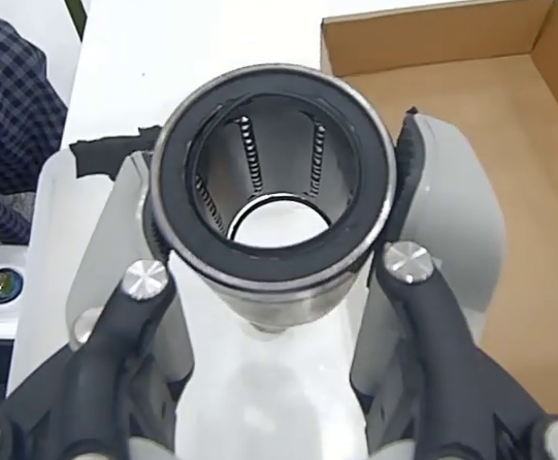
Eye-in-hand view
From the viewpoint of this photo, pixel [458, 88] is 425 millimetres away.
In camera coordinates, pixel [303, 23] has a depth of 482 millimetres.
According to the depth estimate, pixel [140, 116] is 436 millimetres from the camera.
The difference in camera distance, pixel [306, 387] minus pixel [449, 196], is 230 millimetres.
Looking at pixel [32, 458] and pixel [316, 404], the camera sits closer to pixel [32, 458].
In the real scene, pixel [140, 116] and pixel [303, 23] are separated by 189 millimetres, point to point.
